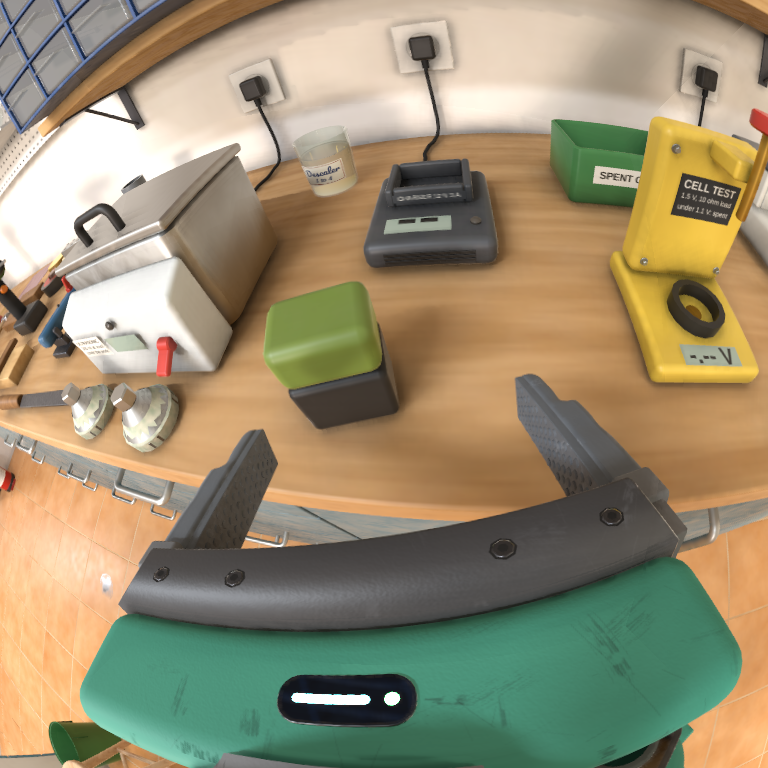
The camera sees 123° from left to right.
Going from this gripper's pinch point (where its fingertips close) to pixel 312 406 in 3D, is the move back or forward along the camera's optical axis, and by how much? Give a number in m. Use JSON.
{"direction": "forward", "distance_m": 0.060}

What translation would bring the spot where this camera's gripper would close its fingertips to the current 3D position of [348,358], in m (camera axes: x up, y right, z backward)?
(0.030, -0.020, -0.027)

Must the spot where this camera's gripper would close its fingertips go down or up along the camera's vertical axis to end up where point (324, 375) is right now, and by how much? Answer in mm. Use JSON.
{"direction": "up", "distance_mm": 22}

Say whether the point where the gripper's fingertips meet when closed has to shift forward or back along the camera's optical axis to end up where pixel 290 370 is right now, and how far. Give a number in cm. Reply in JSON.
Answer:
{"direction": "forward", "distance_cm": 2.8}

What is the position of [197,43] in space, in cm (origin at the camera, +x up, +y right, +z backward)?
(57.3, -31.4, -34.4)

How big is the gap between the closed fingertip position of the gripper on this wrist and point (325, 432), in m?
0.10

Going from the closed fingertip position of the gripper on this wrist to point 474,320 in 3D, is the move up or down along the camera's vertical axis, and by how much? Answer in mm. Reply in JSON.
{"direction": "up", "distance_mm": 66}

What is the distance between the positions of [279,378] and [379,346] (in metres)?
0.06

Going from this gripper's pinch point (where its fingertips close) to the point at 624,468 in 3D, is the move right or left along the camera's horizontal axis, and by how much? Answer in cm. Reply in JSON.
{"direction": "right", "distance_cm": 5.9}

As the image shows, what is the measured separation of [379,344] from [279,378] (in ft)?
0.19

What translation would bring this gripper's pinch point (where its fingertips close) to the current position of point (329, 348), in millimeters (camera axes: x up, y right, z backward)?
(34, -29, -20)

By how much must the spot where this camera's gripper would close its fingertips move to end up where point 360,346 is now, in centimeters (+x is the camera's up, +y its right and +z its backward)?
(3.5, -1.4, -2.0)

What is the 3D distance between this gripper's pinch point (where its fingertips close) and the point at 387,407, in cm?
7.2

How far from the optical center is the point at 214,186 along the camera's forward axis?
0.26 metres

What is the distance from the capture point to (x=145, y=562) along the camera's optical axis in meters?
0.06

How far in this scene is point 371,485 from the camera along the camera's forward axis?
8.40 inches

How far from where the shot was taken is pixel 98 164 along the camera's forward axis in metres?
0.53

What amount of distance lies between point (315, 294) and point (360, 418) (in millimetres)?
86

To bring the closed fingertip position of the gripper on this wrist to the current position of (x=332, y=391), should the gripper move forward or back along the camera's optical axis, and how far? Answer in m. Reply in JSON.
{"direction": "forward", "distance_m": 0.049}

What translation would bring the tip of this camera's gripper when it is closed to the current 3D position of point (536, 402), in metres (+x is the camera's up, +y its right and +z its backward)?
(0.011, 0.052, 0.033)
